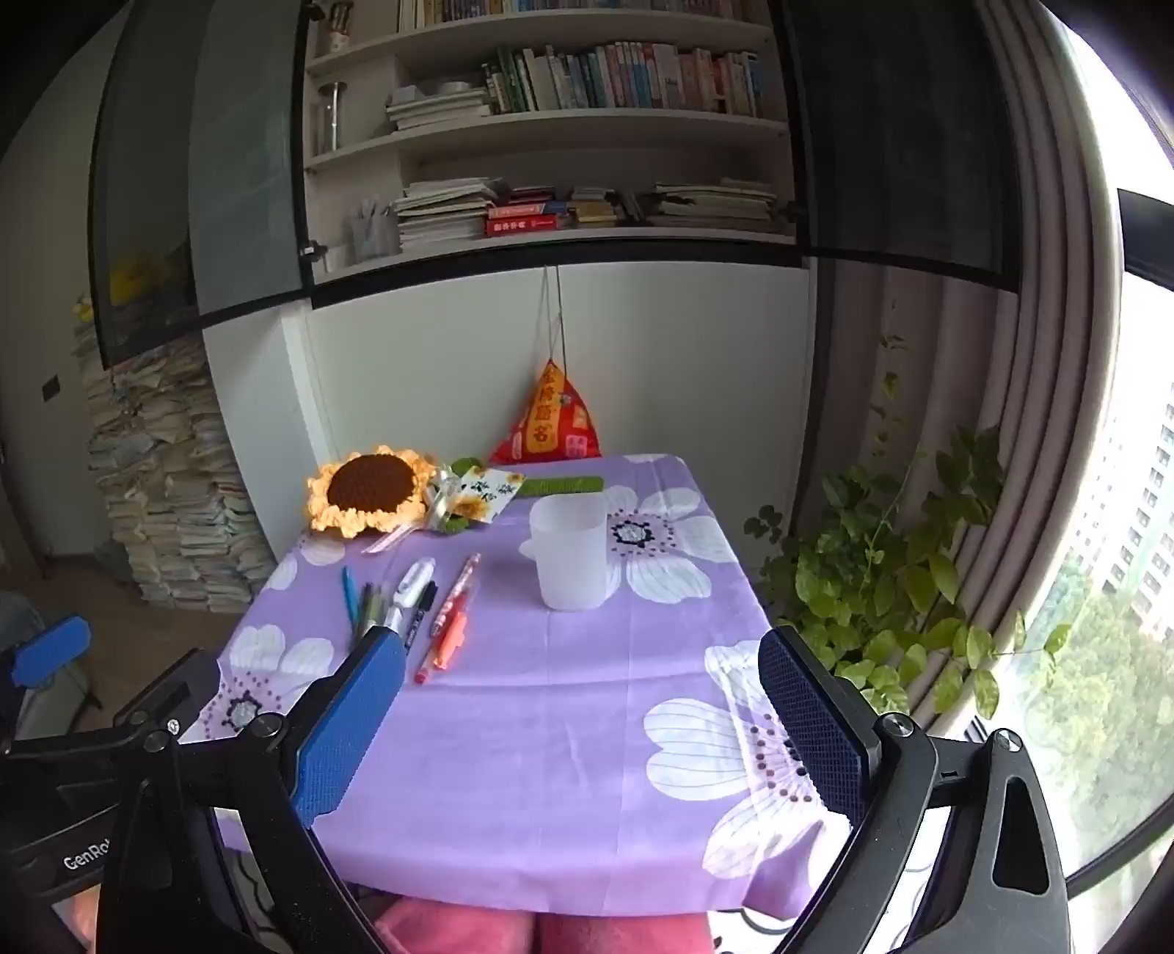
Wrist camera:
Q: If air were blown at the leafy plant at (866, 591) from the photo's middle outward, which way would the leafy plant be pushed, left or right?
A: Right
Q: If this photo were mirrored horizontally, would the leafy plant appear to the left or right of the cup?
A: Left
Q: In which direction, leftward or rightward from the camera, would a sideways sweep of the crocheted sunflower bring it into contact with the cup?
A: Rightward
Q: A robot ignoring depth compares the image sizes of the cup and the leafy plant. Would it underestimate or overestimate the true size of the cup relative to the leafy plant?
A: Overestimate
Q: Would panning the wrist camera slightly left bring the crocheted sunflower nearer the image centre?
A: Yes
